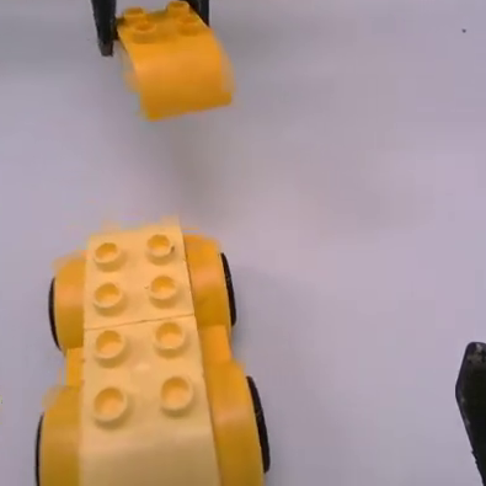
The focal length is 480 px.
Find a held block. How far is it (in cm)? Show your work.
Position in the image: (176, 68)
Edge pixels: (127, 67), (221, 47)
Apparent size = sqrt((221 - 127)^2 + (67 - 47)^2) = 96 px
Actual size: about 3.3 cm
Distance from the camera = focal length * actual size / apparent size = 480 * 3.3 / 96 = 16.5 cm
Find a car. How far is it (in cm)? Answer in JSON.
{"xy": [149, 363], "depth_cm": 12.8}
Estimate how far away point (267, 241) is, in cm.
20.9
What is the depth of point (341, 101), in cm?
28.6
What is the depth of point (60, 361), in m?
0.17
